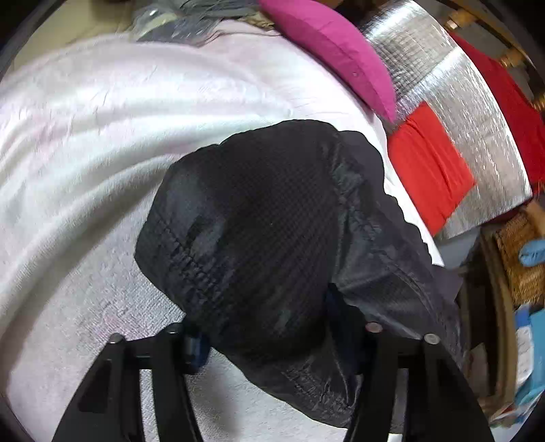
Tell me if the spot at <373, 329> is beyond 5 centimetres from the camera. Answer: yep
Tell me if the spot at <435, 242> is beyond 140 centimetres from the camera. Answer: nope
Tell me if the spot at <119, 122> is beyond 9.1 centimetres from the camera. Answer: yep
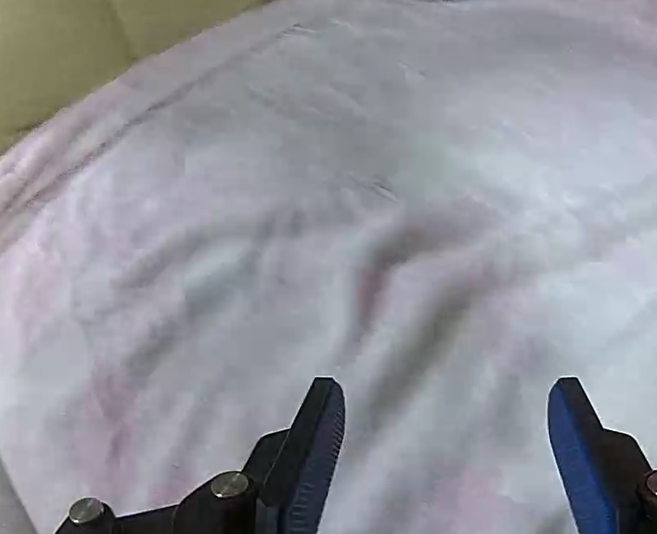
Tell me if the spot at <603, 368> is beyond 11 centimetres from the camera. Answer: yep
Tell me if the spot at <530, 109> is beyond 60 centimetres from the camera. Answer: nope
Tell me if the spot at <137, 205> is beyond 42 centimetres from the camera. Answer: nope
